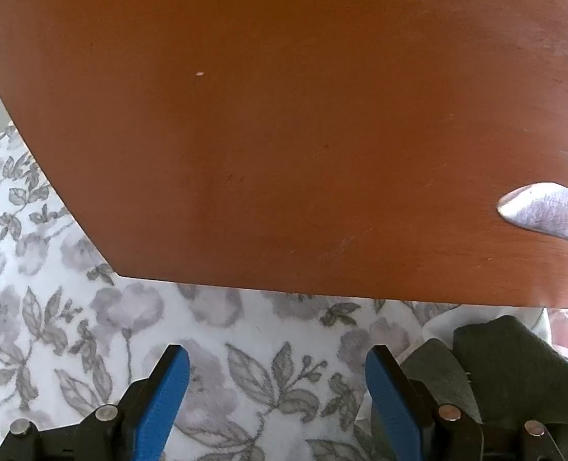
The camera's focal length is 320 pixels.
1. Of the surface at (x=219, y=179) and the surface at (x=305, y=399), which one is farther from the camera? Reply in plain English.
For the surface at (x=305, y=399) versus the surface at (x=219, y=179), the deeper object is the surface at (x=305, y=399).
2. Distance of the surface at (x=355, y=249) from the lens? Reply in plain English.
The surface at (x=355, y=249) appears at a camera distance of 0.094 metres.
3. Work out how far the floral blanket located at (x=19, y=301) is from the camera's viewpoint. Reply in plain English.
The image puts the floral blanket located at (x=19, y=301) at a depth of 0.223 metres.
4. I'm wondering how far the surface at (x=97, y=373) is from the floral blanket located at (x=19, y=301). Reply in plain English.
The vector from the floral blanket located at (x=19, y=301) to the surface at (x=97, y=373) has a length of 0.124 metres.
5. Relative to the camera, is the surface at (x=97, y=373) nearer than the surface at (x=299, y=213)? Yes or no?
no
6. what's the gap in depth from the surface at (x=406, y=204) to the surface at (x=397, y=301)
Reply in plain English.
With the surface at (x=406, y=204) set to zero depth, the surface at (x=397, y=301) sits at 0.167 metres.
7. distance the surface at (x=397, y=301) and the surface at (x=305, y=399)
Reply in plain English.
The distance separating the surface at (x=397, y=301) and the surface at (x=305, y=399) is roughly 0.110 metres.
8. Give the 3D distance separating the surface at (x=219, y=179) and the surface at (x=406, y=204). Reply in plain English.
A string stretched from the surface at (x=219, y=179) to the surface at (x=406, y=204) would measure 0.049 metres.
